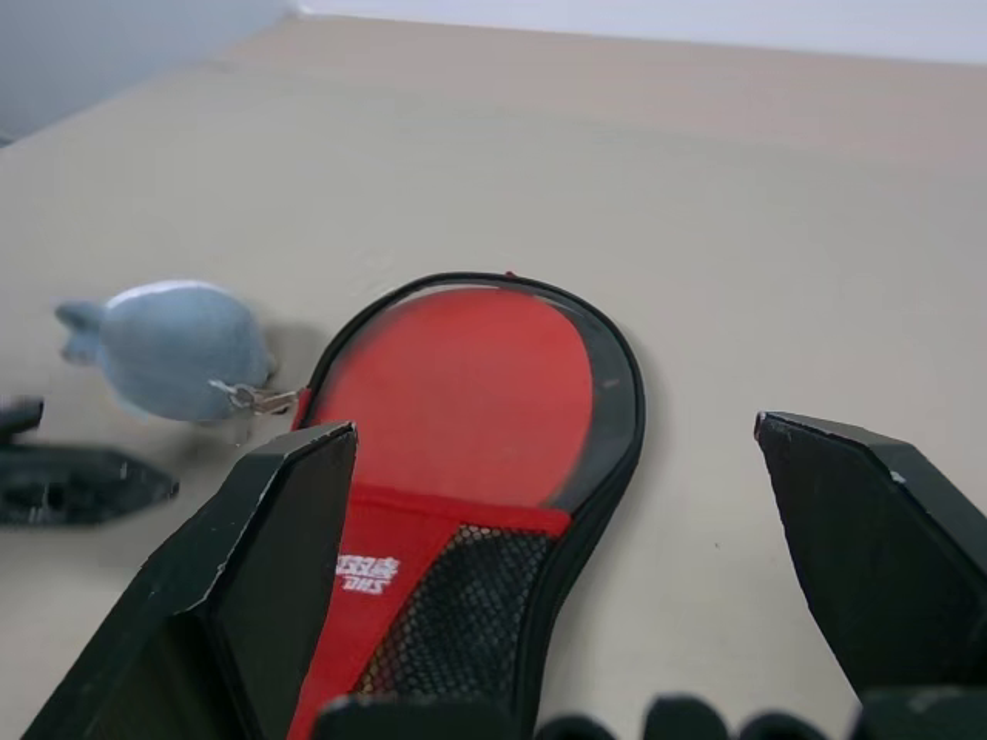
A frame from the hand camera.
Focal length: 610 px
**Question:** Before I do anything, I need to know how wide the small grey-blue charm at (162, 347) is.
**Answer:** 6.7 cm.

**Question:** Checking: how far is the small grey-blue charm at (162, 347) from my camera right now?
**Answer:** 28.5 cm.

